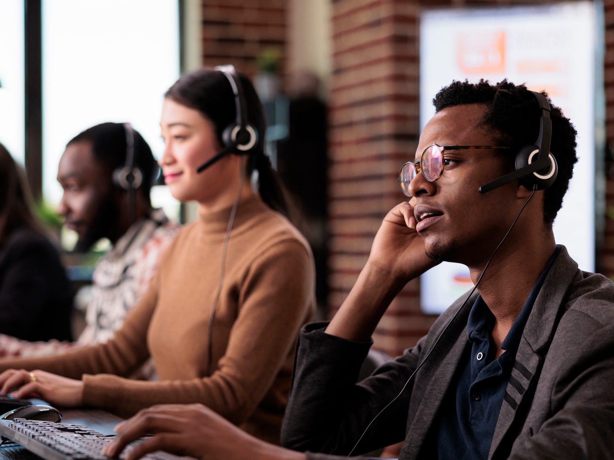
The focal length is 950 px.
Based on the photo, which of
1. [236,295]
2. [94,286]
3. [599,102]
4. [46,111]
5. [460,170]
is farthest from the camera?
[46,111]

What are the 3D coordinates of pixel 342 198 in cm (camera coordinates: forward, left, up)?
(450, -17, 15)

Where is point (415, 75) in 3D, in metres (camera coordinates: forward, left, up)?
(4.10, -0.47, 0.67)

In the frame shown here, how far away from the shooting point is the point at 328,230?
4.82 metres

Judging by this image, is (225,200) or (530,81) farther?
(530,81)

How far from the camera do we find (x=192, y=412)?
40.6 inches

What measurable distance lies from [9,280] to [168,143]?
992 millimetres

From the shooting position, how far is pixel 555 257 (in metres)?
1.30

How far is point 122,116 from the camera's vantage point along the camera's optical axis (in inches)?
221

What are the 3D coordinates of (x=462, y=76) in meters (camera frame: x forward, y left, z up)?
(3.93, -0.64, 0.64)

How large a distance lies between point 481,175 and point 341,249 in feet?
10.5

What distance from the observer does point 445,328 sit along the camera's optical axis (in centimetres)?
144

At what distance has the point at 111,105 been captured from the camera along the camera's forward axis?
18.3 ft

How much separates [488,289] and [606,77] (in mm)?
3229

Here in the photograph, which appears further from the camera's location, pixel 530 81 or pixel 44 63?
pixel 44 63

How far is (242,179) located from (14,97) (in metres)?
3.74

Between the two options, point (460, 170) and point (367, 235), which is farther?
point (367, 235)

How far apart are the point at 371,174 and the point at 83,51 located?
224 cm

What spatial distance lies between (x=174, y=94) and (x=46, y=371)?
26.8 inches

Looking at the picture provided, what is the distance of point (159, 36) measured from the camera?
18.7 feet

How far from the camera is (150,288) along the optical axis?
2.23 meters

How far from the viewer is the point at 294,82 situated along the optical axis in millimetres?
5176

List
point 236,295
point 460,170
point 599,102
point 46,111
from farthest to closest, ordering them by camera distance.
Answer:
point 46,111 → point 599,102 → point 236,295 → point 460,170
